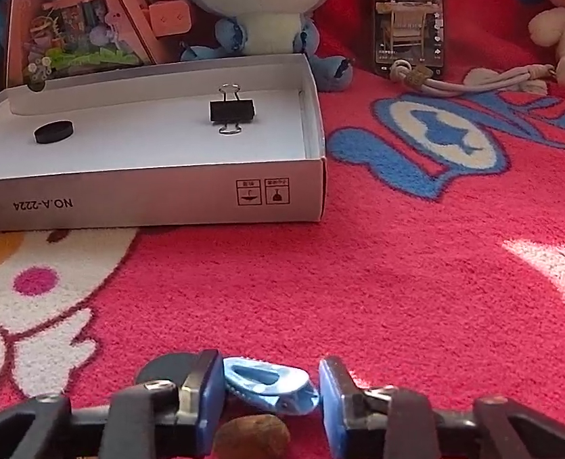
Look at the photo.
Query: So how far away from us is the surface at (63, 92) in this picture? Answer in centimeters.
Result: 44.9 cm.
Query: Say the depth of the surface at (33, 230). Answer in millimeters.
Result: 267 mm.
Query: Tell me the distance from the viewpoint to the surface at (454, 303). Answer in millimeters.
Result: 206 mm.
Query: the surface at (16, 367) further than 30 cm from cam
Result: Nope.
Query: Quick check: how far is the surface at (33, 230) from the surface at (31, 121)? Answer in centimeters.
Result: 22.2 cm.
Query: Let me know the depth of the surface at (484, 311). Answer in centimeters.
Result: 20.0 cm.
